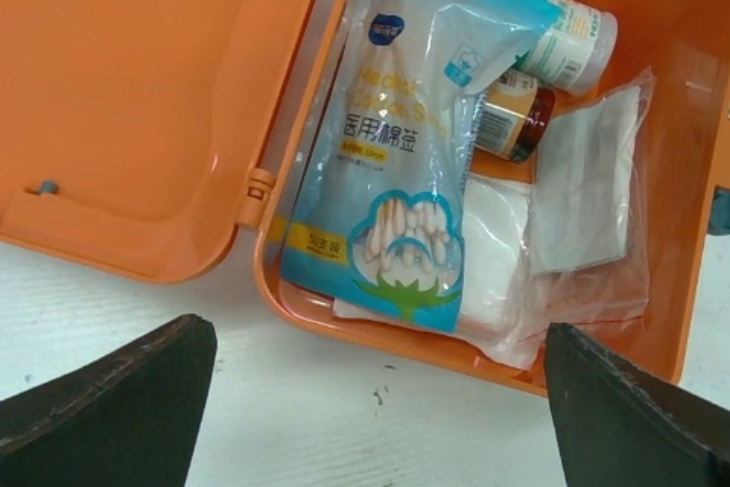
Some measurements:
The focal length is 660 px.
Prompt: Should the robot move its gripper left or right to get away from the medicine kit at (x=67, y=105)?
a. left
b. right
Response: b

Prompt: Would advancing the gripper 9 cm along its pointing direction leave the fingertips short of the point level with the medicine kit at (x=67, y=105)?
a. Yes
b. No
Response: a

